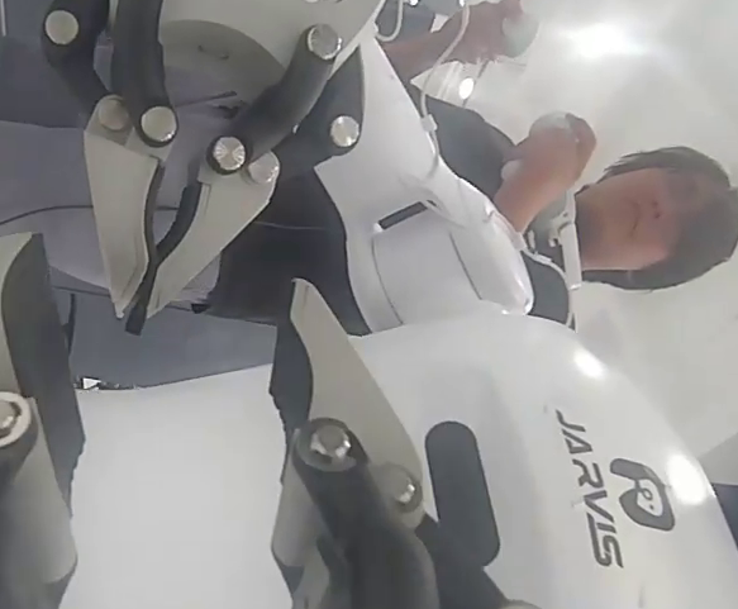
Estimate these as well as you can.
When you look at this photo, can you tell me which of the two, point (500, 441) or point (408, 485), is positioned farther away from the camera that took it? Reply in plain English.
=> Point (500, 441) is the more distant one.
How much more remote from the camera is point (146, 545) than point (334, 498)? Reply in plain English.
=> 20.0 centimetres behind.
Find the depth of point (300, 467). Reply in plain English.
=> 8.9 centimetres or so.
Can you tell how far point (681, 500) is from the camera? Reply in plain English.
=> That's 32.9 centimetres.
From the camera's point of view, is point (194, 423) more than 10 centimetres away?
=> Yes.
